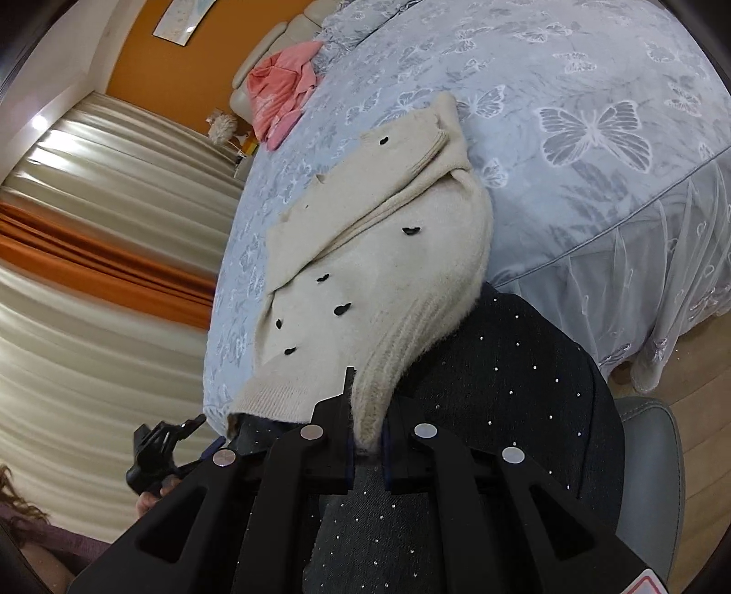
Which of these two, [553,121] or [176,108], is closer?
[553,121]

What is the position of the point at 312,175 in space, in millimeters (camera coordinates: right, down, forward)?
(-139, -331, 649)

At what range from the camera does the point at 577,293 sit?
8.01 inches

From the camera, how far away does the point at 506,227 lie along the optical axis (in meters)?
0.245

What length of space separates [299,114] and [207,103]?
1526mm

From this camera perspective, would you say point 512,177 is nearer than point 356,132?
Yes

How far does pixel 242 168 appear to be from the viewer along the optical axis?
201.8 cm

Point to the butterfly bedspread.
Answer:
[594,137]

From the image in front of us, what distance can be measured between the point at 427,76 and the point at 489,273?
488 millimetres

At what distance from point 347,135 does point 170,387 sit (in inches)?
58.06

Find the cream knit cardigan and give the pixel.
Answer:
(379, 256)

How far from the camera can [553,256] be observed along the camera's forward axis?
0.210 metres

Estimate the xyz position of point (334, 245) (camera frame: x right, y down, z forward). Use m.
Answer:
(-0.040, -0.076, 0.340)

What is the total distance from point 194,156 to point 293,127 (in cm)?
148.7

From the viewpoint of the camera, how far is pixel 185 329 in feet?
4.643

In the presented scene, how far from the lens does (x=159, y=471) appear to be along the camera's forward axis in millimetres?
282

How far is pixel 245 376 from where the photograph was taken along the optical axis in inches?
22.60

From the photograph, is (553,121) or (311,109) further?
(311,109)

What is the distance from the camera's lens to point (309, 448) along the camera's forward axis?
7.3cm
